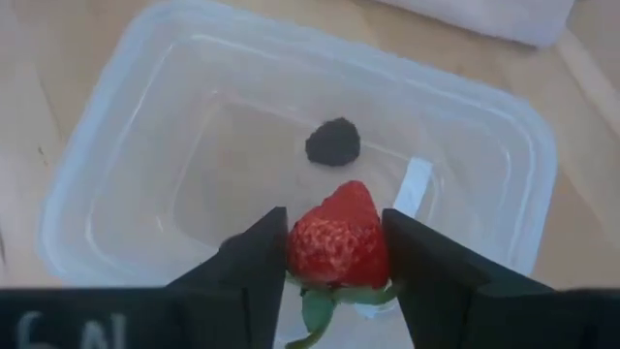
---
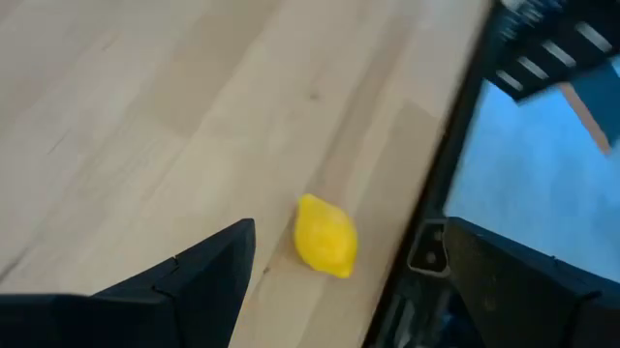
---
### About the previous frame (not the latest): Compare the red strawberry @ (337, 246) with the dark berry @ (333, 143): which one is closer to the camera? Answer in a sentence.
Of the red strawberry @ (337, 246) and the dark berry @ (333, 143), the camera is closer to the red strawberry.

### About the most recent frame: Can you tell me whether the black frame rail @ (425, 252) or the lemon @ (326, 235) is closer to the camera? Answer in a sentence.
Of the black frame rail @ (425, 252) and the lemon @ (326, 235), nearest the camera position is the lemon.

